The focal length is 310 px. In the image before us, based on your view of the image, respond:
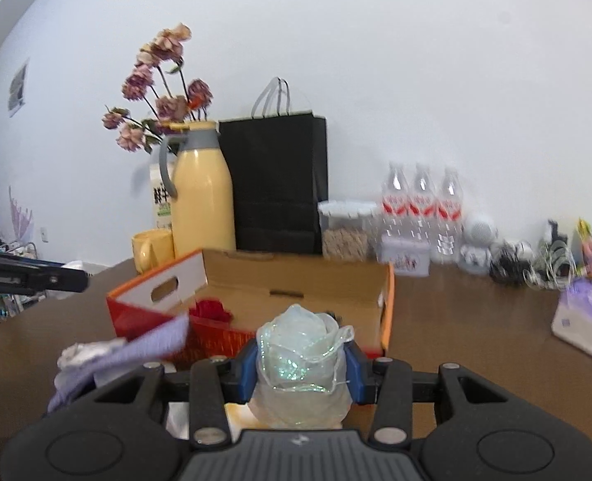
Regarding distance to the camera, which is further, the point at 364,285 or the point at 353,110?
the point at 353,110

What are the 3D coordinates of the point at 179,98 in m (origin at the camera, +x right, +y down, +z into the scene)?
(-0.262, -0.328, 0.613)

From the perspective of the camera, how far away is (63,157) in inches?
43.79

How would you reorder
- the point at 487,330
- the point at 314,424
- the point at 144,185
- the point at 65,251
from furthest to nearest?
the point at 65,251
the point at 144,185
the point at 487,330
the point at 314,424

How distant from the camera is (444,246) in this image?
0.631 metres

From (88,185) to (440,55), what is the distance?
4.315 feet

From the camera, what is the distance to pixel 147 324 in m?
0.303

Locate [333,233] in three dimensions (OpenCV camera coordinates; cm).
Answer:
(7.7, -1.5, 63.1)

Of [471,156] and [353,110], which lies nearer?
[471,156]

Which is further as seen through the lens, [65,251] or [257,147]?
[65,251]

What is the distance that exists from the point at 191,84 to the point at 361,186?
1.521 feet

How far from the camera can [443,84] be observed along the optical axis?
588 mm

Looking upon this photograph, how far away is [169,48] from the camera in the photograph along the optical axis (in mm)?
480

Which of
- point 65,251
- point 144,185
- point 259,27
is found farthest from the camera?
point 65,251

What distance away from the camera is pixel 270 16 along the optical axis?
26.74 inches

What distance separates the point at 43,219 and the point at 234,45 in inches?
55.78

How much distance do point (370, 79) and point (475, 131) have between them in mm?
272

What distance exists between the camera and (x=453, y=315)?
41.4cm

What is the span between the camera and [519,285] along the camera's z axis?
0.514 meters

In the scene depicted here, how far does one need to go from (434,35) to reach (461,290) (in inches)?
23.30

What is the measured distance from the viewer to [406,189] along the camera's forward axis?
0.658 metres

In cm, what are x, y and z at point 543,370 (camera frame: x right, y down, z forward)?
(30.4, 14.8, 25.7)

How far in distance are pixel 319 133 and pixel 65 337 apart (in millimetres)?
614
